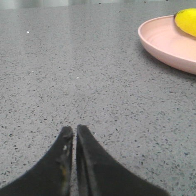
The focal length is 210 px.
Query: in gripper-cam coordinates, is the banana at <194, 21> an up move or a down move?
Result: Up.
Query: how far do the fingers have to go forward to get to the banana at <194, 21>
(Unit: m) Roughly is fine.
Result: ~0.24 metres.
Query: Can you see if the banana at <194, 21> is left of the fingertips? Write 1 for yes and 0 for no.
Result: 0
